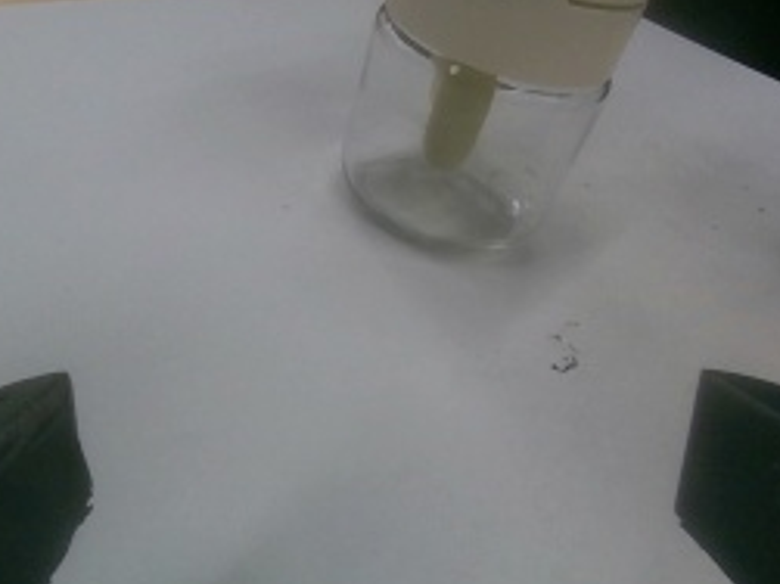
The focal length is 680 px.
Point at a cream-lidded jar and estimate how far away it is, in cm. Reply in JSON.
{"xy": [489, 63], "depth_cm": 20.1}
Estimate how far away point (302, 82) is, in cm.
33.8
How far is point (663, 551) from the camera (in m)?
0.183
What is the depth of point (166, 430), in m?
0.177
